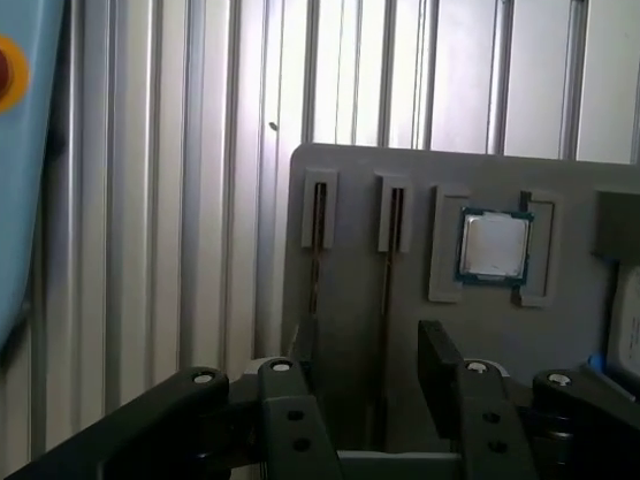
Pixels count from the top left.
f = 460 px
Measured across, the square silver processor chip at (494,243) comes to 1.3 inches.
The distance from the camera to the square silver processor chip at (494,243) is 8.8 inches.
